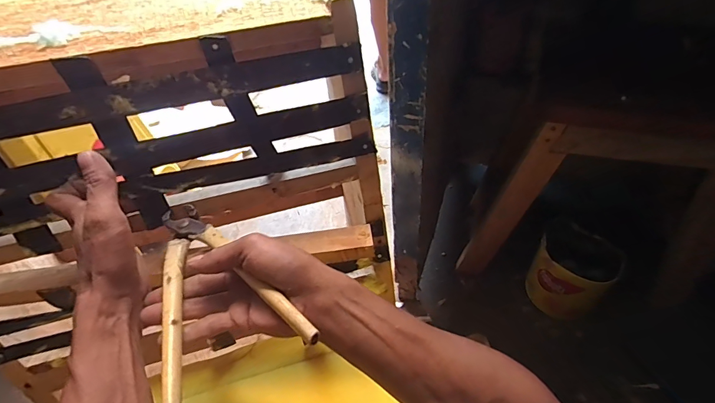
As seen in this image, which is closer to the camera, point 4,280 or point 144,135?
point 4,280

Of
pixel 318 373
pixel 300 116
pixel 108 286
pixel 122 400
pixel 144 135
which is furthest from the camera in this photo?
pixel 144 135

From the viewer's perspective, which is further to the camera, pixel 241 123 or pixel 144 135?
pixel 144 135

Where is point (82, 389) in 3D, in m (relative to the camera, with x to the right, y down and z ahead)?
(-0.196, 0.134, 0.285)

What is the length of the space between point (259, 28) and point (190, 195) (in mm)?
199

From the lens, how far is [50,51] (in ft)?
1.16

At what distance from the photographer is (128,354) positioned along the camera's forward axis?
31.7 cm

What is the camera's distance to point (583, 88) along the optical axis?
86.1cm

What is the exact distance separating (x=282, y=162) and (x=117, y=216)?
17.0cm

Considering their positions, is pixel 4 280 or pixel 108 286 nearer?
pixel 108 286

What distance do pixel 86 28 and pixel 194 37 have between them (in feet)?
0.32

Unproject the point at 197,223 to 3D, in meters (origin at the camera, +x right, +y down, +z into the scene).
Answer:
(-0.161, 0.023, 0.409)

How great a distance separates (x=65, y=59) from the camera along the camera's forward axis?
34.9 centimetres

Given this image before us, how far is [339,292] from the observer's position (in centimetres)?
33.9

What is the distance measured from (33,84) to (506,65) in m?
0.77

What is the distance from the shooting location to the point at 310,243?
441mm

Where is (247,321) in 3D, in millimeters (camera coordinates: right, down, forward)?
(-95, 105, 344)

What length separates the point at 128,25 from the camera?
37.6cm

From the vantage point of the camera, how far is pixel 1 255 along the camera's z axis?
0.42 metres

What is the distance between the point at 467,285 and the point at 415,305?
0.438 ft

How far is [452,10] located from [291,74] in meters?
0.56

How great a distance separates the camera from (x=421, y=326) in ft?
1.16

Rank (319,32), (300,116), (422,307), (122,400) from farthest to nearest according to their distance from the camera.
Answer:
1. (422,307)
2. (300,116)
3. (319,32)
4. (122,400)
